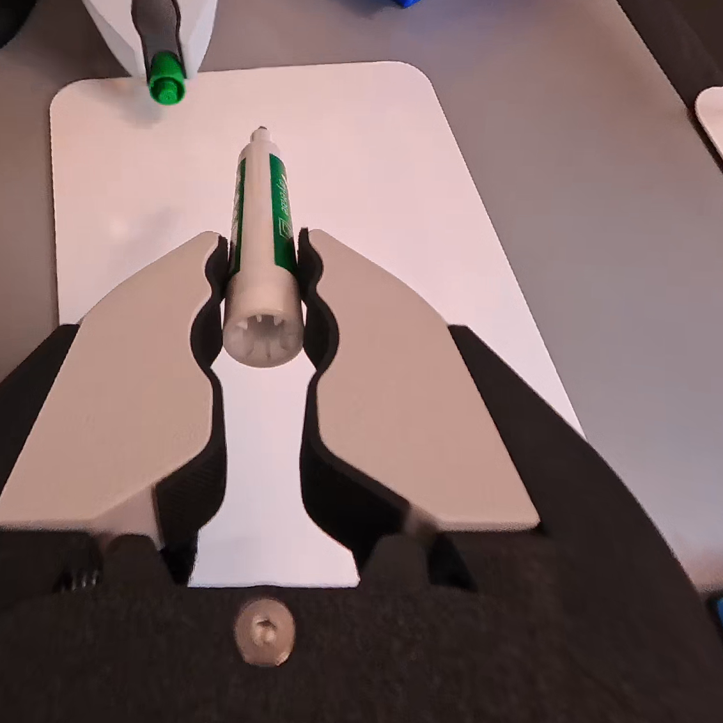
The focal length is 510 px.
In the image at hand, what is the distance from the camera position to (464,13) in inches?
13.63

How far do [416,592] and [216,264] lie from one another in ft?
0.256

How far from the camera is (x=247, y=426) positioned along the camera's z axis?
0.227 metres

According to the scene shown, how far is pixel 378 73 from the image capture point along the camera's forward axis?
30.7 cm

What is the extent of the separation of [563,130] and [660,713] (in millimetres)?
344

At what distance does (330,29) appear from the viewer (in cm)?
30.9

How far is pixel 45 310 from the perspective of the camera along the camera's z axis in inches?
8.38

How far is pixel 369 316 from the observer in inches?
3.89

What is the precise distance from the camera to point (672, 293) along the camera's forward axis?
31.6 centimetres

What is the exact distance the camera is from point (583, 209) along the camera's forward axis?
319mm

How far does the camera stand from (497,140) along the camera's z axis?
317mm

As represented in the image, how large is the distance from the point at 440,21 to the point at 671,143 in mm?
170

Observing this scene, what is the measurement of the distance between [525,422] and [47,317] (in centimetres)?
21.2

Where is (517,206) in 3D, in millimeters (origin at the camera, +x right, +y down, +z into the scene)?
(86, -92, 306)

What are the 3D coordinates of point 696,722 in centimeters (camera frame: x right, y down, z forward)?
(2.9, 3.1, 6.0)

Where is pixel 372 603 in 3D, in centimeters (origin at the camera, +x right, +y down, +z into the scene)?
(0.0, 2.3, 5.8)
